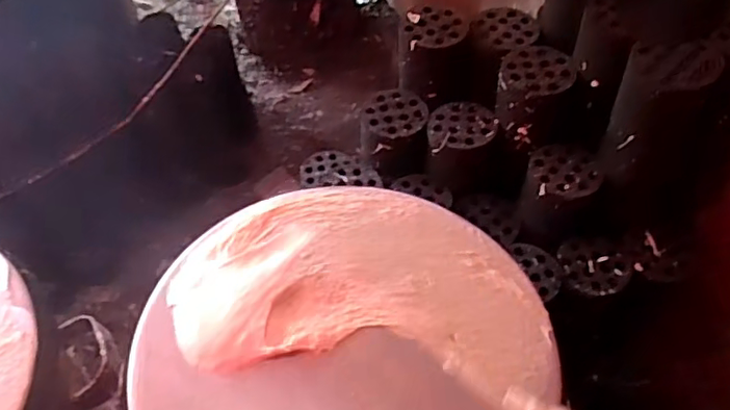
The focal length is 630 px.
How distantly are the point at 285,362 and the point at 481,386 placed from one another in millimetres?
169

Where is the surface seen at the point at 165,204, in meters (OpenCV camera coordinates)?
(-0.508, -0.001, 1.616)

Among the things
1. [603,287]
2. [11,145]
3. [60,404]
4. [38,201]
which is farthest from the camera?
[38,201]

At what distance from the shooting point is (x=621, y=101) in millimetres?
798

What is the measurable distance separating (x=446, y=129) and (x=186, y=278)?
0.450 metres

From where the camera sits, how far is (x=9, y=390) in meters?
0.551

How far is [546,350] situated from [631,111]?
0.363 meters

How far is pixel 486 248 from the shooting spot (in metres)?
0.648

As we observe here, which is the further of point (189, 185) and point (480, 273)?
point (189, 185)

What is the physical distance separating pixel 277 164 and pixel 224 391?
128.0 centimetres

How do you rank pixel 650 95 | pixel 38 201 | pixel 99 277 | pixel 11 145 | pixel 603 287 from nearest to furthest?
pixel 650 95 → pixel 603 287 → pixel 11 145 → pixel 38 201 → pixel 99 277

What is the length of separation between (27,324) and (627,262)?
74.0cm

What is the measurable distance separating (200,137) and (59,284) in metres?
0.479

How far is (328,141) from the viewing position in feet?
6.038

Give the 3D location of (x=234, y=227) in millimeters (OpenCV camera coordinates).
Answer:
(-136, 23, 659)

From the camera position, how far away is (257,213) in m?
0.671

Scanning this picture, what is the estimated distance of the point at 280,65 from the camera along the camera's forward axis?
197.9 cm

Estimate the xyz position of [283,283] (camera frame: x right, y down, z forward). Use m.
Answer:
(-0.076, 0.073, 0.591)

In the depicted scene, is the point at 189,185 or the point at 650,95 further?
the point at 189,185

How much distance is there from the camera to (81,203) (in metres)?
1.475

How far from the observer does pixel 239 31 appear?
210.3cm

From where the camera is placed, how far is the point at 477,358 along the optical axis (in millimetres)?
559
